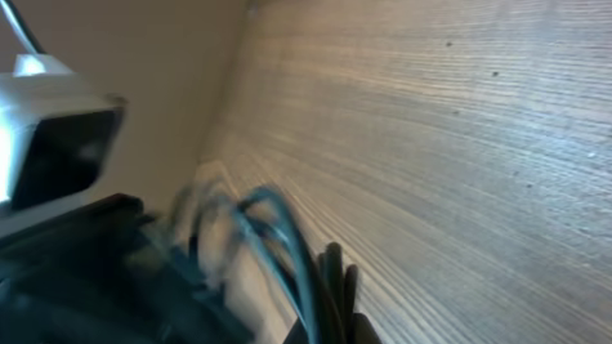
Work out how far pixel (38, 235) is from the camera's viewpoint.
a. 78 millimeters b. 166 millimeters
b
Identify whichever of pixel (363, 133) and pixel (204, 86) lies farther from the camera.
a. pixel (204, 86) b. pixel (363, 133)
a
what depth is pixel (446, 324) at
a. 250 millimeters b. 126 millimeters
a
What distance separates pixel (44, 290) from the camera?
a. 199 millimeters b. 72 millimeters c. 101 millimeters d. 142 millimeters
d
